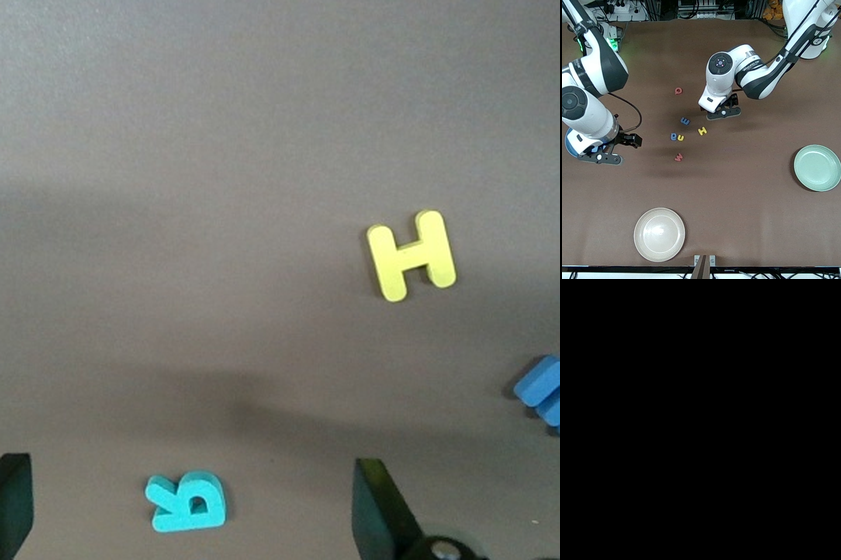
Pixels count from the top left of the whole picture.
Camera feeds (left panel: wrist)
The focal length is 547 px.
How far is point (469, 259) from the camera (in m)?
0.23
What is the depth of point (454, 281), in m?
0.22
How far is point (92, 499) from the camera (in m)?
0.26
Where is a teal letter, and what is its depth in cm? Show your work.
Pixel: (187, 501)
Edges: (155, 504), (225, 497)
Size in the image = √((225 - 155)² + (504 - 497)²) = 70 px
True size ≈ 3.2 cm
Distance = focal length × true size / size in the image = 547 × 3.2 / 70 = 25.0 cm
